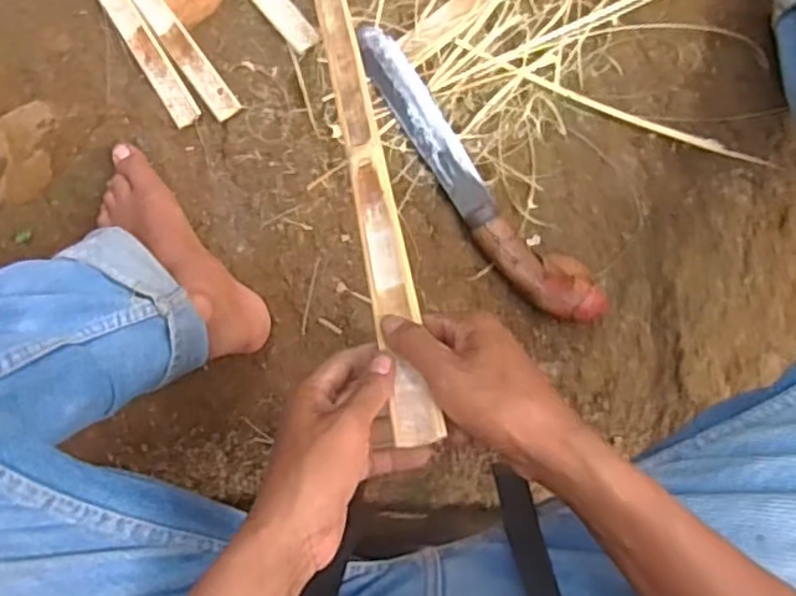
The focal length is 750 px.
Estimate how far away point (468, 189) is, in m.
0.681
